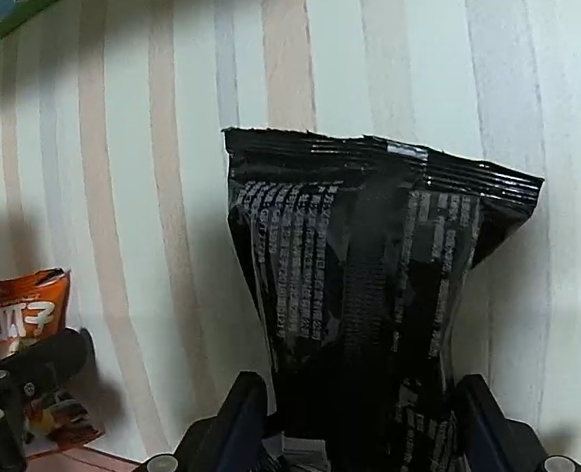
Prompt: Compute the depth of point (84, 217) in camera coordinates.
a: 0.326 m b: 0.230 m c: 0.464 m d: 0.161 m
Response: d: 0.161 m

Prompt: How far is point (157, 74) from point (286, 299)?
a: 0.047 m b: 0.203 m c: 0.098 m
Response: c: 0.098 m

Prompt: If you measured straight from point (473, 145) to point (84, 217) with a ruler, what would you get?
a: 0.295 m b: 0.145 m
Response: b: 0.145 m

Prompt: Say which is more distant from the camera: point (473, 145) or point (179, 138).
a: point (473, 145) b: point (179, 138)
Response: b: point (179, 138)

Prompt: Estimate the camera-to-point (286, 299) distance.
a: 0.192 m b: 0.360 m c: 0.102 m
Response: c: 0.102 m

